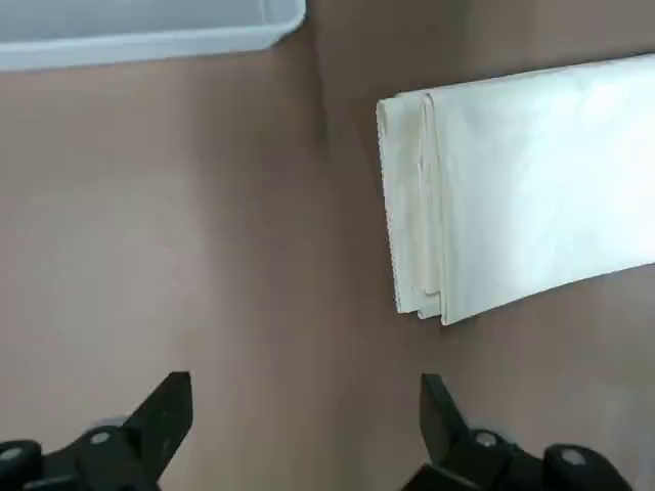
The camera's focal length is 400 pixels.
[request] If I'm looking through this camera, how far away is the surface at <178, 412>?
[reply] Approx. 0.130 metres.
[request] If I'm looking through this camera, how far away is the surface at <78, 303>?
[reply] Approx. 0.365 metres.
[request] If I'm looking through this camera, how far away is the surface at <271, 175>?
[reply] Approx. 0.376 metres.
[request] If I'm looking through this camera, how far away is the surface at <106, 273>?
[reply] Approx. 0.365 metres.
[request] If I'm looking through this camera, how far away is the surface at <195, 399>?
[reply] Approx. 0.418 metres.
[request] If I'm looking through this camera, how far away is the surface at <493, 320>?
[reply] Approx. 0.482 metres.
